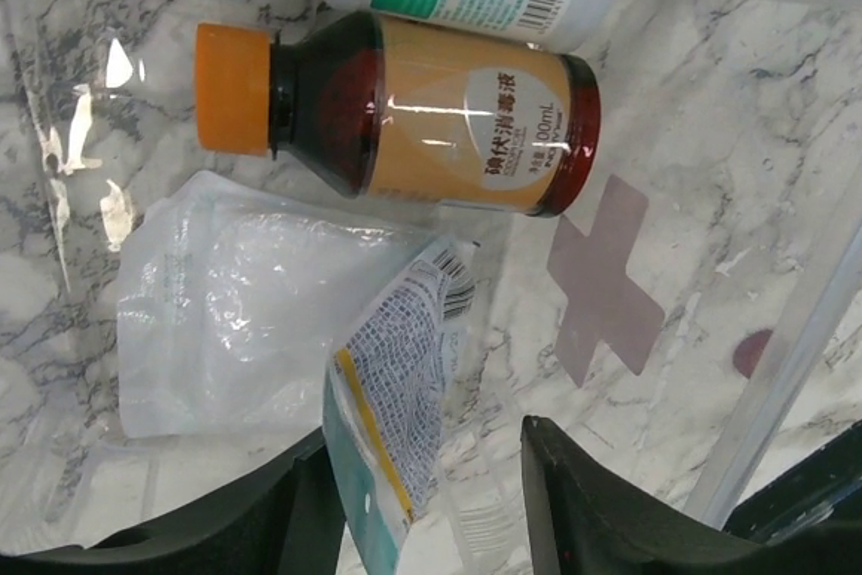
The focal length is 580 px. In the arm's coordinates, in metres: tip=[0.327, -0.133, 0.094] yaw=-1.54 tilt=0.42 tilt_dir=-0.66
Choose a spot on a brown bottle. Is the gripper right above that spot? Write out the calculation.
Brown bottle: pixel (415, 112)
Going straight down, the gripper lands at: (424, 400)
Offset right in the picture: about 0.004 m
Offset up in the picture: about 0.072 m
Picture right, in the arm's axes = (cos(yaw), sin(yaw)) = (cos(-1.54), sin(-1.54)) = (0.031, -1.000)
Picture up, in the arm's axes = (-sin(yaw), cos(yaw)) = (1.000, 0.031)
Move = offset right * picture right + offset up * picture up = 0.004 * (0.031, -1.000) + 0.072 * (1.000, 0.031) = (0.072, -0.002) m
Target = tip + move = (0.327, -0.133) + (0.072, -0.002) = (0.399, -0.135) m
Distance to move = sqrt(0.072^2 + (-0.002)^2) = 0.072 m
Lined up (within 0.02 m)? 0.072 >= 0.02, so no
